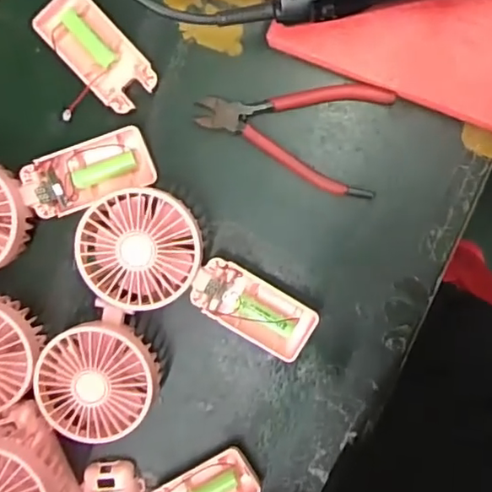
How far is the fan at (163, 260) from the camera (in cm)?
42.9
